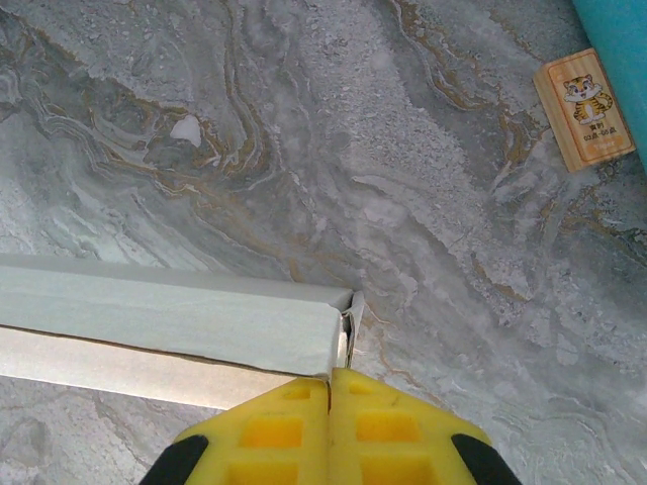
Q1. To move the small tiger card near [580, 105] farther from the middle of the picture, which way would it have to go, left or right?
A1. right

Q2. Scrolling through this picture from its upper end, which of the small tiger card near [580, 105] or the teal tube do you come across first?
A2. the teal tube

